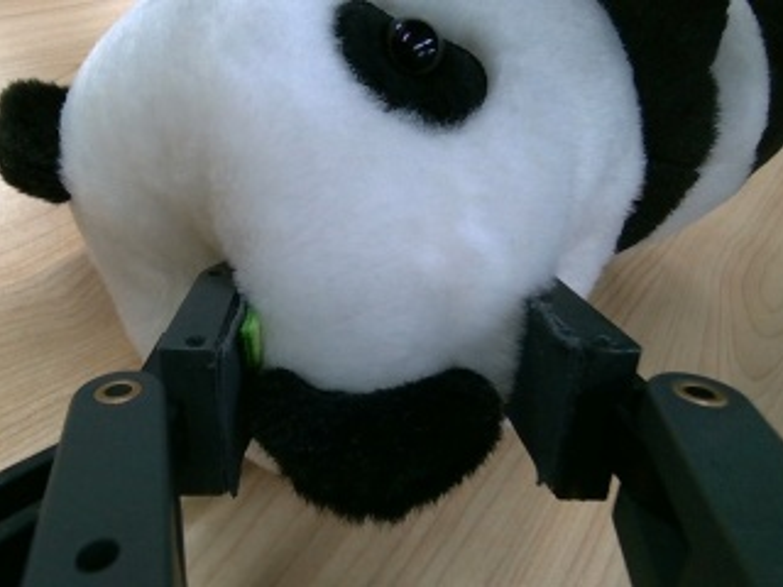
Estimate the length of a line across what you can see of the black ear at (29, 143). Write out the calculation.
Real size ≈ 2.3 cm
Edges: (28, 81), (31, 194)
Size in pixels = √((31 − 28)² + (194 − 81)²) = 113 px
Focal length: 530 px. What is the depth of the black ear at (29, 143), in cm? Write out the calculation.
Depth = focal length × real size / size in pixels = 530 × 2.3 / 113 = 10.8 cm
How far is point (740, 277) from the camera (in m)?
0.239
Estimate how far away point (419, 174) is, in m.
0.080
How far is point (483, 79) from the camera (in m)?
0.084
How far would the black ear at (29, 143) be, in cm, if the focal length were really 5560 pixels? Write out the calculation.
Depth = focal length × real size / size in pixels = 5560 × 2.3 / 113 = 113.2 cm
